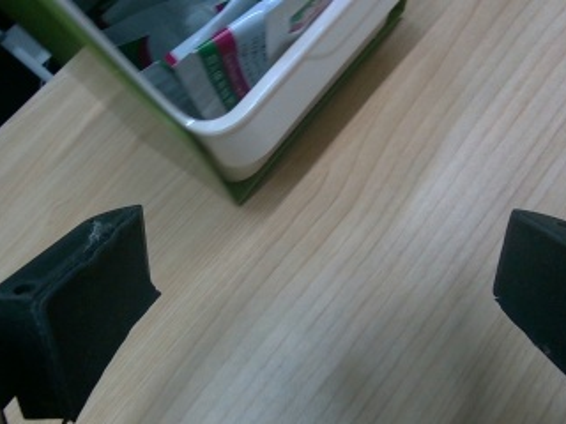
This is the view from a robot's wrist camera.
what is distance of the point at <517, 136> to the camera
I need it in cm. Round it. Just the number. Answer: 15
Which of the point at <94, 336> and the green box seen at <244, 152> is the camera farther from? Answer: green box seen at <244, 152>
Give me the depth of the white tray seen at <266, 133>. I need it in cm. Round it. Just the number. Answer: 13
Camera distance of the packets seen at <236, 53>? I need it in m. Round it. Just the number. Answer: 0.13
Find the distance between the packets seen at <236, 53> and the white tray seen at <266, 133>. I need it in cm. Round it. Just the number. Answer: 3
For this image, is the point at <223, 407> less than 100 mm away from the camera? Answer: no
